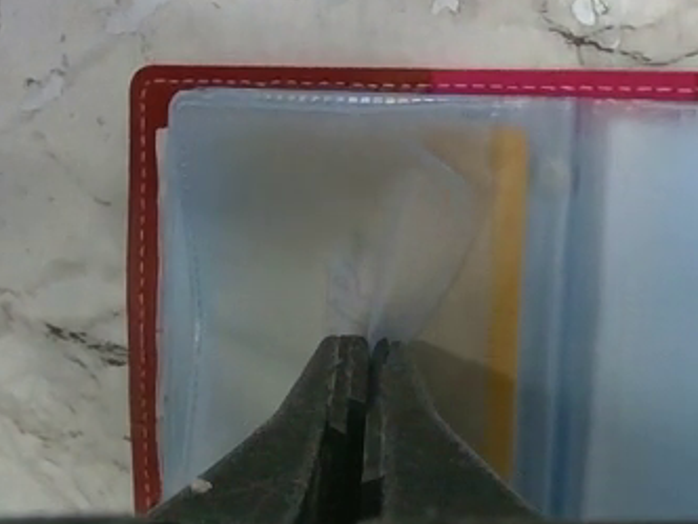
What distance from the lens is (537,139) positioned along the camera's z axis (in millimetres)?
144

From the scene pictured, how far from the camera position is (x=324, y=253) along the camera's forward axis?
0.162m

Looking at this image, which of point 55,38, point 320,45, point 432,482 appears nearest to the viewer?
point 432,482

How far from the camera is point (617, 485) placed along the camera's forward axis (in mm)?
145

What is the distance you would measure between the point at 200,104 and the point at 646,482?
102 mm

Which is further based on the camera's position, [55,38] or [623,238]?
[55,38]

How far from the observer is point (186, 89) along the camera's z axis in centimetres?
17.1

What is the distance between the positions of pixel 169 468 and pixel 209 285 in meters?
0.039

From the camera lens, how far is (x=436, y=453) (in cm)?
9.4

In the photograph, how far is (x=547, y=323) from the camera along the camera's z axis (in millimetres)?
146

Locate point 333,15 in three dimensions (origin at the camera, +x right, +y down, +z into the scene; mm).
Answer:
(-3, -43, 158)

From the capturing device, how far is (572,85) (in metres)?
0.142

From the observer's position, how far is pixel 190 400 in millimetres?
179

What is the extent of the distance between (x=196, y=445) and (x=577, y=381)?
0.076 m

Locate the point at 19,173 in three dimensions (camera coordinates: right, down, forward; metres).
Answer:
(-0.068, -0.018, 0.192)

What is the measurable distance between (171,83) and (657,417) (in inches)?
4.14

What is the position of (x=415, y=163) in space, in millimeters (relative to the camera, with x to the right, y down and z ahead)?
(11, -17, 153)

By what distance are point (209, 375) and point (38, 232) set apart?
49 mm

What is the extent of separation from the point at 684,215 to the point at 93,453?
0.420 feet

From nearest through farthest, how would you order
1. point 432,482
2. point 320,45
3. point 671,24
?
point 432,482 → point 671,24 → point 320,45

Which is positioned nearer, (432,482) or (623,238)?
(432,482)

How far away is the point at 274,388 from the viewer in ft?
0.558

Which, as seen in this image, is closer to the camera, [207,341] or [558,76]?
[558,76]
